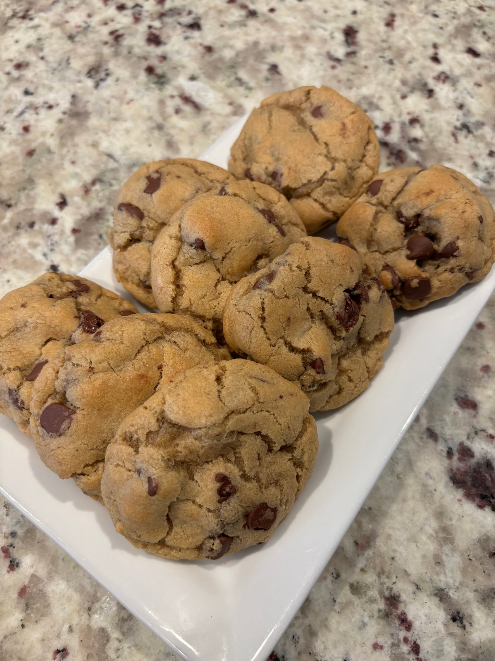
Depth to the chocolate chip cookie near column 210, row 461, please.
=> 0.206 metres
Compared with the spot at column 370, row 554, is the spot at column 261, row 521 farther from the camera?
=> No
What's the camera's distance to the spot at column 139, row 270?
=> 0.258 metres
Determine whether the spot at column 305, row 515 is positioned at a distance of less than 0.5 metres from the camera.
=> Yes
